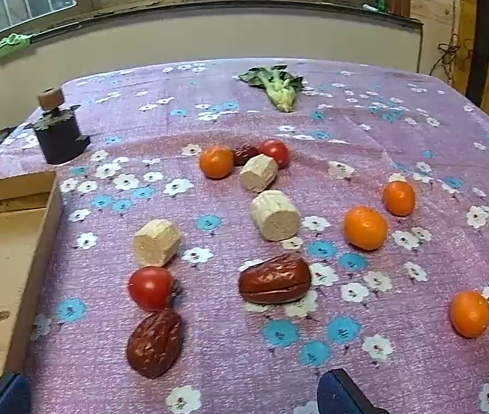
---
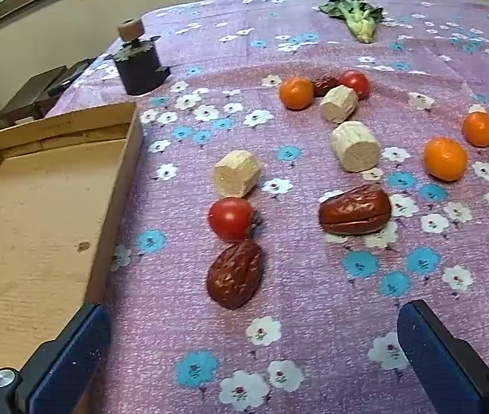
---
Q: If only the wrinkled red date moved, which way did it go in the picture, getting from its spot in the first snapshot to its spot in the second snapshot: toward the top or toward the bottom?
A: toward the top
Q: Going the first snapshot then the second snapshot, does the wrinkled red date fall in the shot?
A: no
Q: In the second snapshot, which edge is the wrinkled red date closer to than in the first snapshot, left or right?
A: right
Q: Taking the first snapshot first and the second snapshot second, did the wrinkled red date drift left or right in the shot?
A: right
